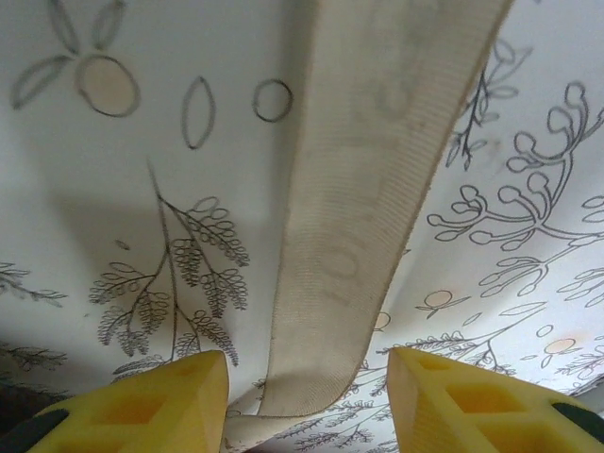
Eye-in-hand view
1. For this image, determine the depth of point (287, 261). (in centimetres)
7.7 cm
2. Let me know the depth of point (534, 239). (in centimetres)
7.8 cm
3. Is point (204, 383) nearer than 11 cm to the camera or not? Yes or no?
yes
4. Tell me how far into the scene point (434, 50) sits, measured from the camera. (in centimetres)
5.0 cm
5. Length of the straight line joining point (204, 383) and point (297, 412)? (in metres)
0.052 m
